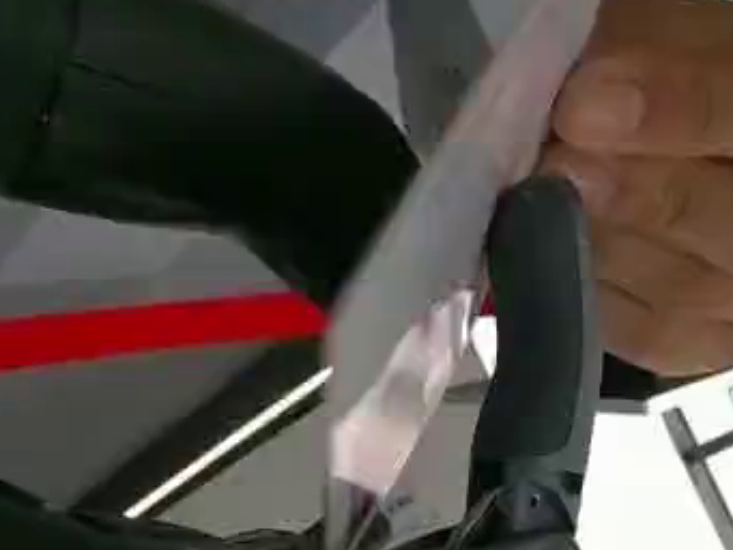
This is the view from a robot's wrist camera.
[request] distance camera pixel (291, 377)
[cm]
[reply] 415.2 cm
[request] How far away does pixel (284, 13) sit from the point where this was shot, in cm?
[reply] 196.8 cm
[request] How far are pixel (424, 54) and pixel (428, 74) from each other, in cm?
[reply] 2.8 cm
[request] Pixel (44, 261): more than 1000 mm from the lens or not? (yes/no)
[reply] Yes
